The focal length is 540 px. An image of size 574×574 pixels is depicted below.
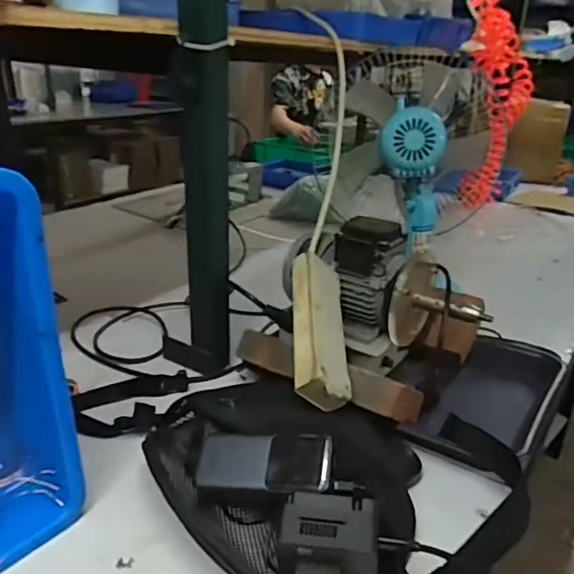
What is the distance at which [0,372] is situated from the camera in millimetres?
500

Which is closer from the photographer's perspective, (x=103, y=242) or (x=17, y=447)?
(x=17, y=447)

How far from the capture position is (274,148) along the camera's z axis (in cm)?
197.1

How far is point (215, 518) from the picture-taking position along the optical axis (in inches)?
19.83

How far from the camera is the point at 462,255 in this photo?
51.40 inches

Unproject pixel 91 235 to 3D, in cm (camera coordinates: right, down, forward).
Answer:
(-51.0, -13.5, 141.3)

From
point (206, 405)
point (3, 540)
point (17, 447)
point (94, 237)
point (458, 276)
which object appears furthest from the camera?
point (94, 237)

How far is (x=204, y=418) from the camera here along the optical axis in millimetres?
575

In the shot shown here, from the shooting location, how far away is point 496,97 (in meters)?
1.47

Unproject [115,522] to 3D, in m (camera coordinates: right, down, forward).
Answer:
(-0.160, 0.219, 0.504)

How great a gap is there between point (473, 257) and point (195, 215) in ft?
2.78

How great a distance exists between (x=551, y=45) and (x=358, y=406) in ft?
6.01

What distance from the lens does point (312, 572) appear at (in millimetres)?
412

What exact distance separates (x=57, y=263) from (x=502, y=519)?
124.6 cm

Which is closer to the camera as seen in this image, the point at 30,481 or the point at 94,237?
the point at 30,481

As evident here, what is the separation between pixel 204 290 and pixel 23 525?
31.3 cm

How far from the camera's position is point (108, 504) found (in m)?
0.52

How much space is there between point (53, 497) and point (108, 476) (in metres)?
0.06

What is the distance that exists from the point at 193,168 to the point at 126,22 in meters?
0.16

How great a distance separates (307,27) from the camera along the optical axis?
2.885 ft

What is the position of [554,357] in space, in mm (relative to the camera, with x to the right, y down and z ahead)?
(371, 97, 754)

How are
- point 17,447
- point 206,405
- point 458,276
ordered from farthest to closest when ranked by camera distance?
point 458,276 → point 206,405 → point 17,447

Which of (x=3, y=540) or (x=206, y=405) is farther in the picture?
(x=206, y=405)
